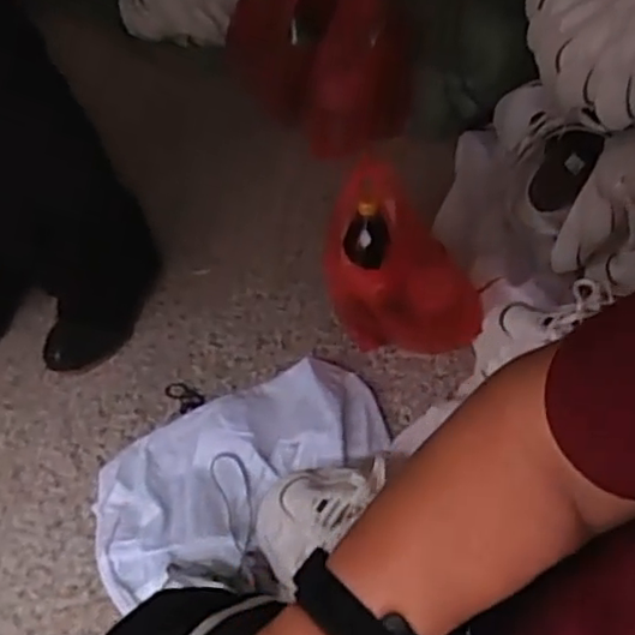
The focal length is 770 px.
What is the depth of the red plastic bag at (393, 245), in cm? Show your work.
Endpoints: (351, 171), (470, 345)
Actual size ≈ 27.3 cm
Apparent size = √((470 − 351)² + (345 − 171)²) = 211 px
Distance = focal length × actual size ÷ apparent size = 770 × 27.3 ÷ 211 = 99.6 cm
